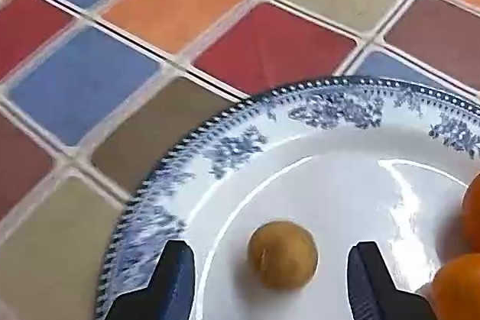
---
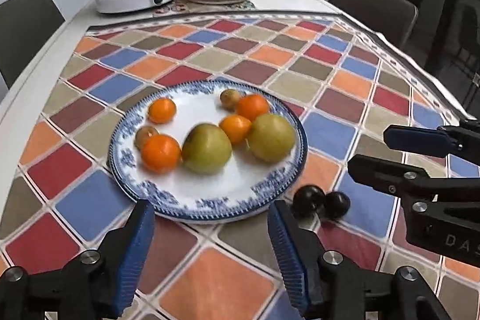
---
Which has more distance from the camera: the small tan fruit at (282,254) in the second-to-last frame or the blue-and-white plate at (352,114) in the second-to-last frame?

The blue-and-white plate.

